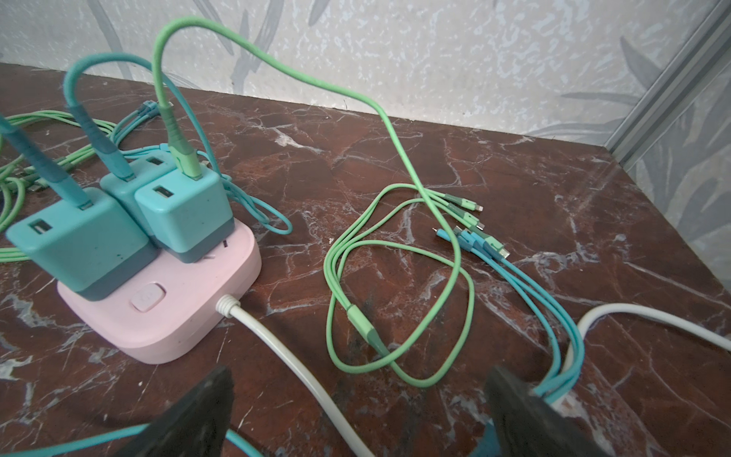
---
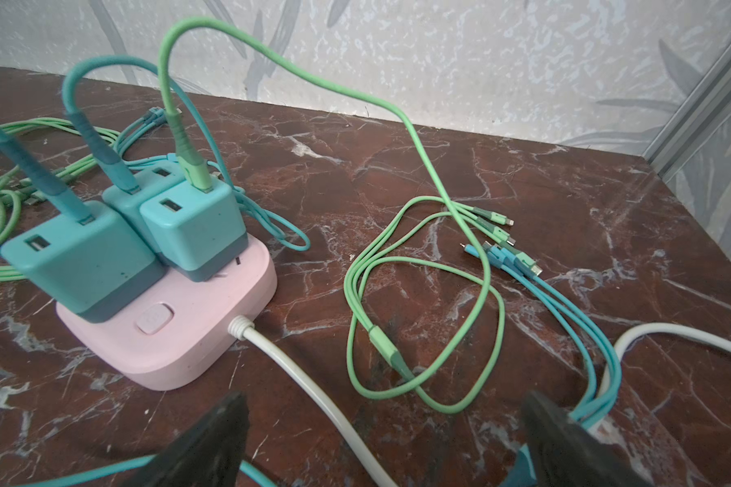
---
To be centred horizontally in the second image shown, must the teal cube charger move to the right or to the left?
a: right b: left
a
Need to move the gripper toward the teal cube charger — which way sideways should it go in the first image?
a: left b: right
a
